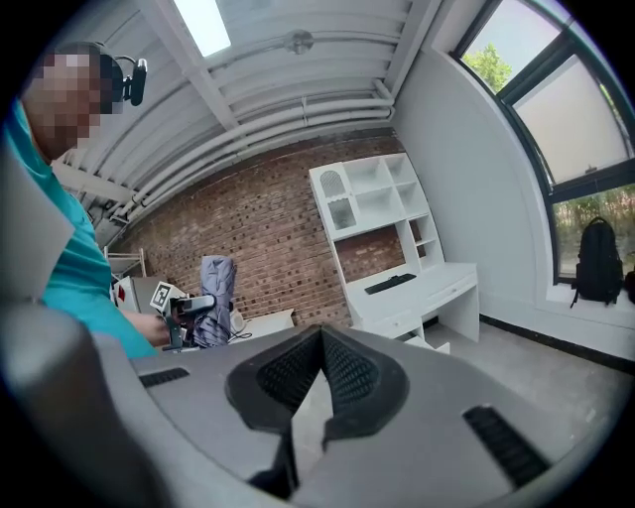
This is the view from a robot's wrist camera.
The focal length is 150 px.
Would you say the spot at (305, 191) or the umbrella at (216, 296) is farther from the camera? The spot at (305, 191) is farther.
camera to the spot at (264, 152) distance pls The depth is 1.6 m.
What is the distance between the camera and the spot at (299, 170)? Somewhere near 1.5 m.
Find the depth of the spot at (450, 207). It's roughly 1.2 m from the lens.
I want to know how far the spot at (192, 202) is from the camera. That's 1.6 m.
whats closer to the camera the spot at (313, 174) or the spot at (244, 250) Closer: the spot at (313, 174)
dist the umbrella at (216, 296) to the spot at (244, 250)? Looks like 1.4 m.
